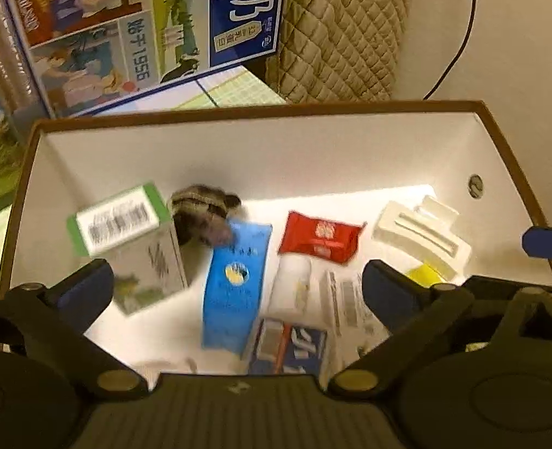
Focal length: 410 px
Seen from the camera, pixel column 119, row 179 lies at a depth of 0.301m.
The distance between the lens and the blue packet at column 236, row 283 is 0.311m.
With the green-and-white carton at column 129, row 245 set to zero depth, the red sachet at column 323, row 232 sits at 0.114m.
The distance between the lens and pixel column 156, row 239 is 0.219m.
